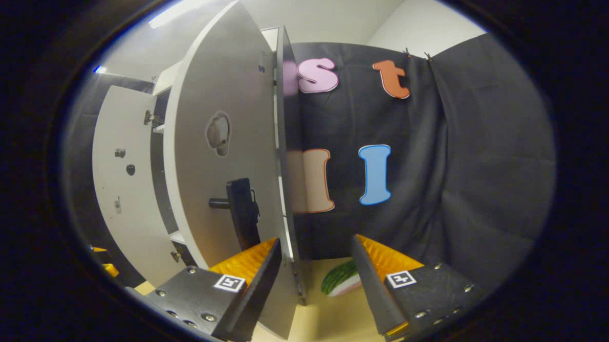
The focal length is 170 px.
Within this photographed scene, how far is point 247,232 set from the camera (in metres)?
0.112

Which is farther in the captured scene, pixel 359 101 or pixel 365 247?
pixel 359 101

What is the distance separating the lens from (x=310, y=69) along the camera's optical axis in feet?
2.129

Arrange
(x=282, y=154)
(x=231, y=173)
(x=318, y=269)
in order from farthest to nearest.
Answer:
(x=318, y=269) → (x=282, y=154) → (x=231, y=173)

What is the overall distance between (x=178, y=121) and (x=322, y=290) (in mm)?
714

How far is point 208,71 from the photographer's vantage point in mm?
99

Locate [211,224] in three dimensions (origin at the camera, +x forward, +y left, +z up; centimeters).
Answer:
(10.8, 7.4, -4.8)

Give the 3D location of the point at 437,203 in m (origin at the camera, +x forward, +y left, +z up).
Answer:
(0.666, -0.721, -0.203)

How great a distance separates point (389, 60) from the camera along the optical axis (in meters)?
0.627

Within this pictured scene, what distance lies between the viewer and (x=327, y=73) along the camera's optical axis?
2.128ft

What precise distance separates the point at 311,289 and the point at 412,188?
701mm

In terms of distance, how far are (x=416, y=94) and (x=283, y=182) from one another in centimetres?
85.2

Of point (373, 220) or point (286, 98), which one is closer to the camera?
point (286, 98)

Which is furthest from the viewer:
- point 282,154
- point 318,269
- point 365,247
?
point 318,269

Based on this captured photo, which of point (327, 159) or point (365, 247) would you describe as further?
point (327, 159)

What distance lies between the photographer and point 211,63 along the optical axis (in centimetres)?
9.9

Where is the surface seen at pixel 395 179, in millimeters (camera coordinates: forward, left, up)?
(698, -435, -45)

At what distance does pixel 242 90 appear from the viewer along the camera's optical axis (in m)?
0.186

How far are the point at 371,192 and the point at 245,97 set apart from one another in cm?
68.9

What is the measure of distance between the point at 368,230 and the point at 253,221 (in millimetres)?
772

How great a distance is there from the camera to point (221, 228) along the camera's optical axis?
12.2 centimetres

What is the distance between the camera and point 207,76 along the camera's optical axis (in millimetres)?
101

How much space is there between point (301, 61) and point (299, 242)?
2.820 feet
